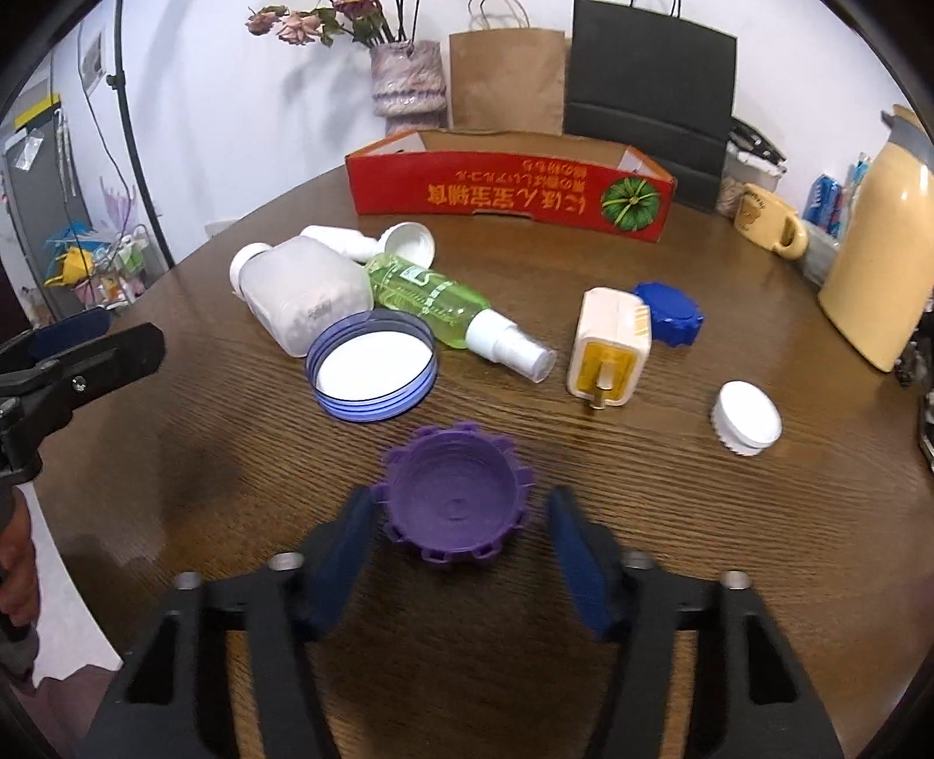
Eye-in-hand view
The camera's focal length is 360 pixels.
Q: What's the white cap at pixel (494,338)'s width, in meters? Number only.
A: 0.017
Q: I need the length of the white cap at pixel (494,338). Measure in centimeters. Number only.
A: 4.3
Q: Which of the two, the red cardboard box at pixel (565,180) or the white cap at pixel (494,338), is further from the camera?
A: red cardboard box
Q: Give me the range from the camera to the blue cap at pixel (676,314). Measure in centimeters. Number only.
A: 18.7
